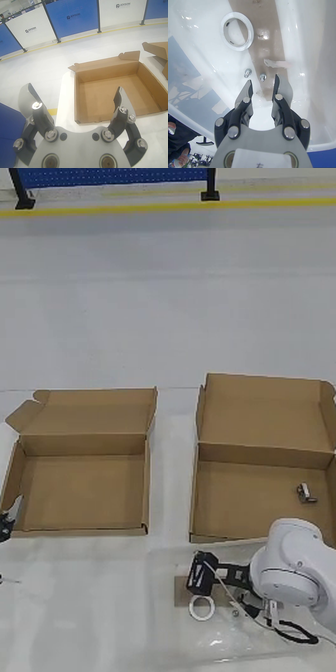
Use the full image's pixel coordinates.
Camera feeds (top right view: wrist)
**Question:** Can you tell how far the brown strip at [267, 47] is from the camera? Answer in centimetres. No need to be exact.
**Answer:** Somewhere near 12 centimetres.

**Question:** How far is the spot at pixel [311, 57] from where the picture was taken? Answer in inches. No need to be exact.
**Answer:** 5 inches, roughly.

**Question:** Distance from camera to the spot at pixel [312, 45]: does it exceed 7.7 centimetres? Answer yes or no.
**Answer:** Yes.

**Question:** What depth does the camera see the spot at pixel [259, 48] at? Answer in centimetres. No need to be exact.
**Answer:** Maybe 13 centimetres.

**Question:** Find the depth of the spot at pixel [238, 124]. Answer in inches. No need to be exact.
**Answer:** Close to 3 inches.

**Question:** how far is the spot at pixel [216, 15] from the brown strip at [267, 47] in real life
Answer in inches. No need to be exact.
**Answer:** It's about 4 inches.

